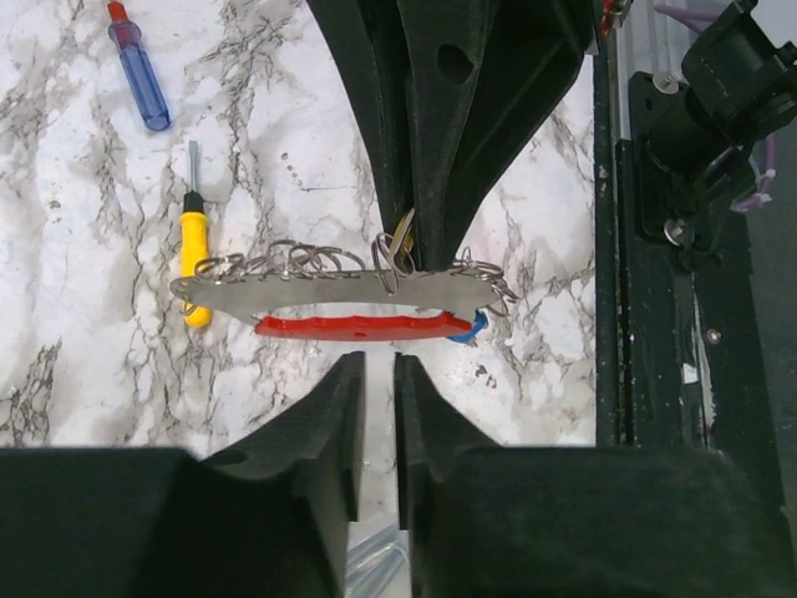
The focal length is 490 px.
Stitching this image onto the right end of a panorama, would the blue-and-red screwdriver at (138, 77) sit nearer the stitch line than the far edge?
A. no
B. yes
B
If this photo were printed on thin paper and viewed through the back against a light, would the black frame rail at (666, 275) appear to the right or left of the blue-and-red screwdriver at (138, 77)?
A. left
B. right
A
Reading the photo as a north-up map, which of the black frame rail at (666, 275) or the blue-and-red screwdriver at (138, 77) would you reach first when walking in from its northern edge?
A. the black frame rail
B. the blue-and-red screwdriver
B
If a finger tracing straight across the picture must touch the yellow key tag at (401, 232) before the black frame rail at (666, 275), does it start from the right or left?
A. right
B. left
B
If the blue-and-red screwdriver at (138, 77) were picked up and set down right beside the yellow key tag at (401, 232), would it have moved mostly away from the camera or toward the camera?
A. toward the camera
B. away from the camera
A
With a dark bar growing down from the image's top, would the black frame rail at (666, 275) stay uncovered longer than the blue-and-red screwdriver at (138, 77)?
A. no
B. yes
B
